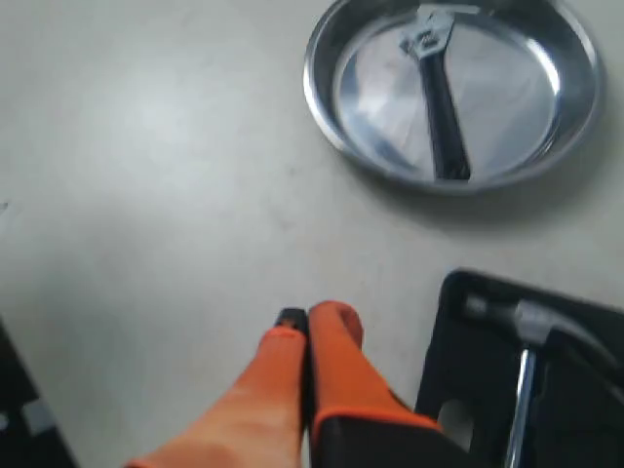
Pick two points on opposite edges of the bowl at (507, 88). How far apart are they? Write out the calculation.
Physical size ≈ 21.6 cm
Edge pixels: (305, 97), (598, 97)
Size in the image = 598 - 305 = 293 px
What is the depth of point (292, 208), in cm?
39.3
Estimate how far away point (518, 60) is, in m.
0.412
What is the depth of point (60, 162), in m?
0.437
